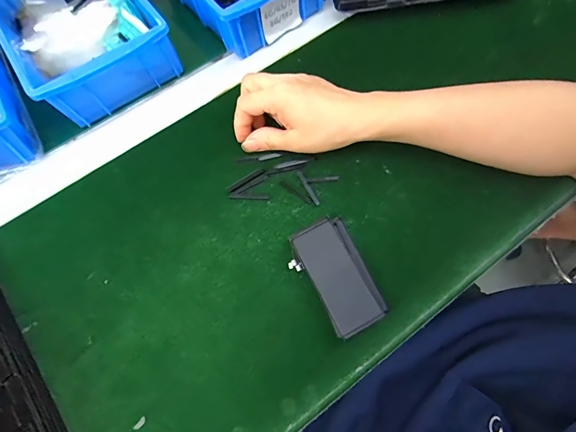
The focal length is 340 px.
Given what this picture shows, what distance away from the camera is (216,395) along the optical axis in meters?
0.274

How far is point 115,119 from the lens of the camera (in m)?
0.387

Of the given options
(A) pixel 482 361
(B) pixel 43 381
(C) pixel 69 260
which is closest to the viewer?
(A) pixel 482 361

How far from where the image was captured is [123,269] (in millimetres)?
320

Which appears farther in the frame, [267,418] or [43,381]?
[43,381]

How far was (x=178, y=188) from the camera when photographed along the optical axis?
33.8 cm

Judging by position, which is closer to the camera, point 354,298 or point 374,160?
point 354,298

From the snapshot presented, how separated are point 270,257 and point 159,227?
0.353 ft

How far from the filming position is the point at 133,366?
29.0 cm

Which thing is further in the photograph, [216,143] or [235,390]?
[216,143]

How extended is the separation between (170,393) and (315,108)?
0.853 ft

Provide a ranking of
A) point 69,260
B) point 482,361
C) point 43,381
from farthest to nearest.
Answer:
point 69,260 > point 43,381 > point 482,361

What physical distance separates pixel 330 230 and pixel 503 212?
16.4 centimetres

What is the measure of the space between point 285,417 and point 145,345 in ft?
0.421

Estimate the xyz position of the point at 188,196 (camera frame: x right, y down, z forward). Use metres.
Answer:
(-0.093, -0.019, 0.334)

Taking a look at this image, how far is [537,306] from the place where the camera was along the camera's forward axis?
0.796 ft

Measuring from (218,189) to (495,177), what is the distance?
26.2cm

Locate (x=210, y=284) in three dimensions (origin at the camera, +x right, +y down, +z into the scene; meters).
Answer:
(-0.067, 0.060, 0.305)

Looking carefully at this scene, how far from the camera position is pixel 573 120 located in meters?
0.258

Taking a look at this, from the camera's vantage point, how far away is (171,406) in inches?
10.92

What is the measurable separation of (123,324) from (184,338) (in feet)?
0.179

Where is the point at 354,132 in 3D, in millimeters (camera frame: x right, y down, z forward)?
(59, -72, 290)

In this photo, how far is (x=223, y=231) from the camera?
0.320 m
